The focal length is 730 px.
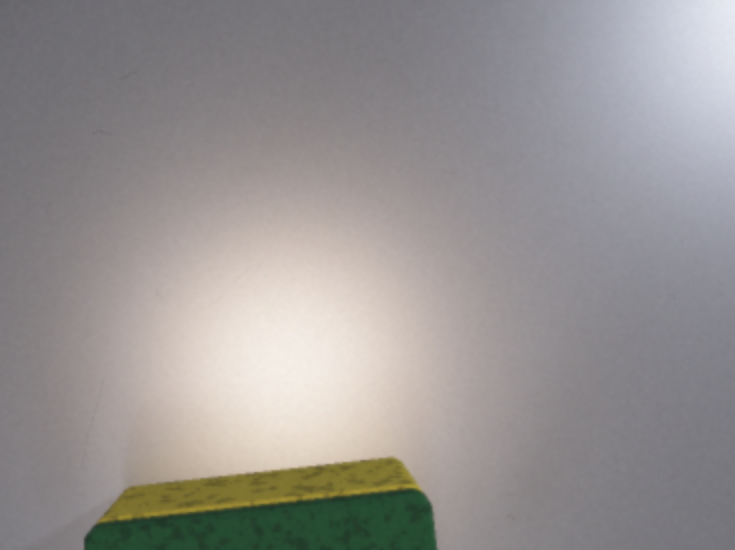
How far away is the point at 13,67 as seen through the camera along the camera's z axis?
175mm

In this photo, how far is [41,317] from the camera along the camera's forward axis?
17.3 centimetres

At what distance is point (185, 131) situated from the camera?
0.587ft

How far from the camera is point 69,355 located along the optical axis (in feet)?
0.569

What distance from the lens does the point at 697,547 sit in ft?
0.620

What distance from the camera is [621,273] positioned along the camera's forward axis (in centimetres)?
18.9

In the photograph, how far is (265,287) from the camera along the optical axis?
0.180 m

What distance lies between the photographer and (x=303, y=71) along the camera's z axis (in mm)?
183
